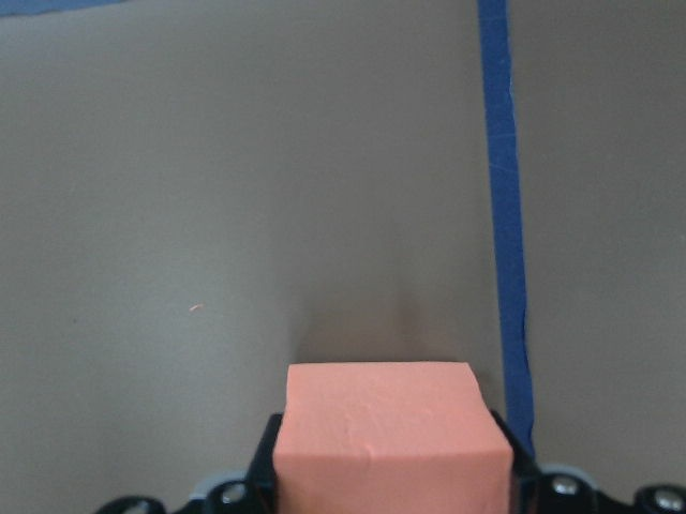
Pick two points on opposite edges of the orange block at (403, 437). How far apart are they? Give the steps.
Actual size ≈ 5.8 cm
Endpoints: (278, 437), (504, 437)
Size in the image = 504 - 278 = 226 px
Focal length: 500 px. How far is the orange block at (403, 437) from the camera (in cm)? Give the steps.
Depth = focal length × actual size / size in the image = 500 × 5.8 / 226 = 12.8 cm
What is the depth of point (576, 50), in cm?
16.4
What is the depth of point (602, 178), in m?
0.168
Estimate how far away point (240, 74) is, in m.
0.167
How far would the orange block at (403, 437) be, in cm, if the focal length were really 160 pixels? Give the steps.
Depth = focal length × actual size / size in the image = 160 × 5.8 / 226 = 4.1 cm
